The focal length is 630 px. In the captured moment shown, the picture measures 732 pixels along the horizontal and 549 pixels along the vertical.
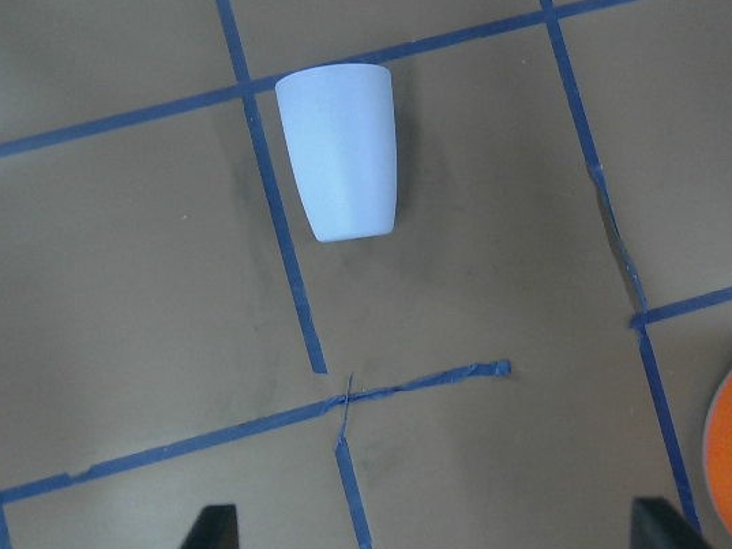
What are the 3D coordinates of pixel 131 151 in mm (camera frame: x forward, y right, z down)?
(466, -170, -89)

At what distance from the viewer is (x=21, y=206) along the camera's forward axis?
1.512 ft

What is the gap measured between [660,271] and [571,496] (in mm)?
181

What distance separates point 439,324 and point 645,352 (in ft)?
0.513

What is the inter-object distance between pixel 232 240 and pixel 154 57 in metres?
0.146

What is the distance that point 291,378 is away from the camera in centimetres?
45.9

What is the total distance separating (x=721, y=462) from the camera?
0.426 metres

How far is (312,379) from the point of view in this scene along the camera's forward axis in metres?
0.459

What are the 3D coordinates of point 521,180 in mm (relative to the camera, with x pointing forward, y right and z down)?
(473, 117, -71)

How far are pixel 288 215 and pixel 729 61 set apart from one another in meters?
0.359

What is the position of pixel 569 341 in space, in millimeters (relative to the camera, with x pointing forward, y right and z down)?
(467, 151, 50)

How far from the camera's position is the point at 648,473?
462 millimetres

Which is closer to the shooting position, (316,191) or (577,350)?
(316,191)

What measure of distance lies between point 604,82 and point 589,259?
13.6cm

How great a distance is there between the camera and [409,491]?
456mm

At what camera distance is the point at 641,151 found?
1.565 feet

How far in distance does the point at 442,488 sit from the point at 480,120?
0.274 metres

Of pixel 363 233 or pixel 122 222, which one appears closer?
pixel 363 233

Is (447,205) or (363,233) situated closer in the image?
(363,233)

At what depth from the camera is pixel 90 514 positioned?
449 mm

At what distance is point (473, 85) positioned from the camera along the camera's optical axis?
47.7 cm
